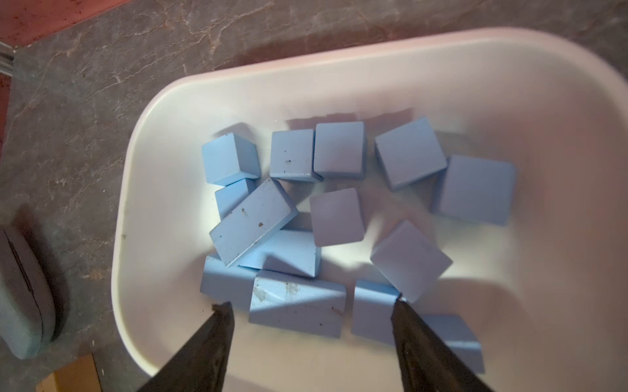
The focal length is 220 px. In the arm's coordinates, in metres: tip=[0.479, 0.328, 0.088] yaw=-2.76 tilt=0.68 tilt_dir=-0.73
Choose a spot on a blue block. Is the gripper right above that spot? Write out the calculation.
Blue block: at (295, 304)
Going straight down, the gripper lands at: (337, 286)
Gap right in the image ~ -0.026 m
Gap up in the image ~ -0.010 m
Image right, in the arm's axes = (cos(yaw), sin(yaw)) = (cos(-2.76), sin(-2.76)) = (-0.928, -0.372)
Image up, in the arm's axes = (-sin(yaw), cos(yaw)) = (0.372, -0.928)
Move = gap right * image right + gap up * image up = -0.026 * (-0.928, -0.372) + (-0.010) * (0.372, -0.928) = (0.020, 0.019) m
Goal = tip + move = (0.479, 0.328) + (0.020, 0.019) = (0.499, 0.347) m
Length of the move = sqrt(0.020**2 + 0.019**2) = 0.028 m
Lined up (within 0.02 m)? 0.028 >= 0.02, so no
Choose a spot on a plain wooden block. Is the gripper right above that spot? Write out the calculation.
Plain wooden block: at (406, 256)
Going straight down, the gripper lands at: (337, 286)
Gap right in the image ~ 0.041 m
Gap up in the image ~ 0.022 m
Image right, in the arm's axes = (cos(yaw), sin(yaw)) = (cos(-2.76), sin(-2.76)) = (-0.928, -0.372)
Image up, in the arm's axes = (-sin(yaw), cos(yaw)) = (0.372, -0.928)
Move = gap right * image right + gap up * image up = 0.041 * (-0.928, -0.372) + 0.022 * (0.372, -0.928) = (-0.030, -0.036) m
Goal = tip + move = (0.479, 0.328) + (-0.030, -0.036) = (0.449, 0.292) m
Length of the move = sqrt((-0.030)**2 + (-0.036)**2) = 0.047 m
Lined up (within 0.02 m)? 0.047 >= 0.02, so no
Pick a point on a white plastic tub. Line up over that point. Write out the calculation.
White plastic tub: at (520, 98)
Going straight down, the gripper lands at: (337, 286)
Gap right in the image ~ 0.092 m
Gap up in the image ~ 0.091 m
Image right, in the arm's axes = (cos(yaw), sin(yaw)) = (cos(-2.76), sin(-2.76)) = (-0.928, -0.372)
Image up, in the arm's axes = (-sin(yaw), cos(yaw)) = (0.372, -0.928)
Move = gap right * image right + gap up * image up = 0.092 * (-0.928, -0.372) + 0.091 * (0.372, -0.928) = (-0.052, -0.119) m
Goal = tip + move = (0.479, 0.328) + (-0.052, -0.119) = (0.427, 0.209) m
Length of the move = sqrt((-0.052)**2 + (-0.119)**2) = 0.130 m
Lined up before the move (within 0.02 m)? 0.130 >= 0.02, so no
